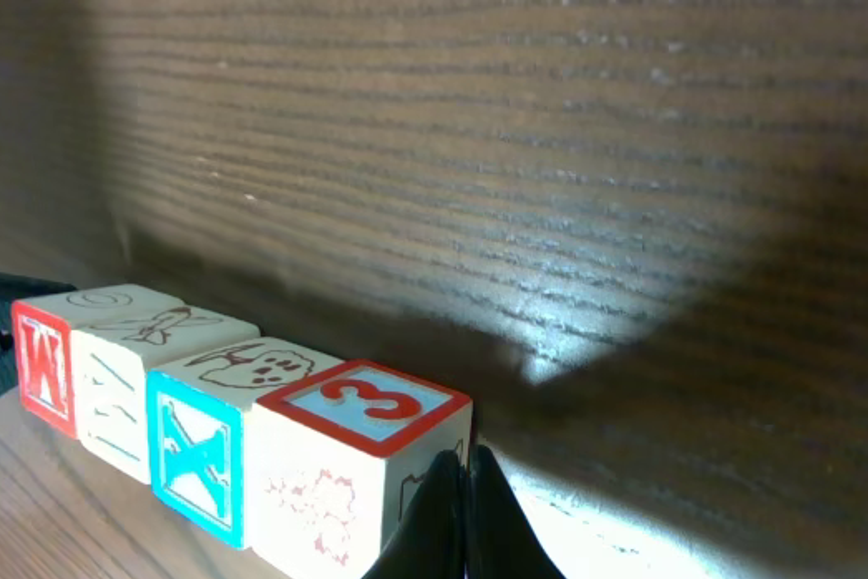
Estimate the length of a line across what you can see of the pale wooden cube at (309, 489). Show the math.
True span ≈ 4.2 cm
Edge pixels: (256, 552), (406, 375)
Span in the image = √((406 - 256)² + (552 - 375)²) = 232 px
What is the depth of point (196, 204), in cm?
13.9
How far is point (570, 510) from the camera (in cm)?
9.9
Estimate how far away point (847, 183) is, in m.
0.071
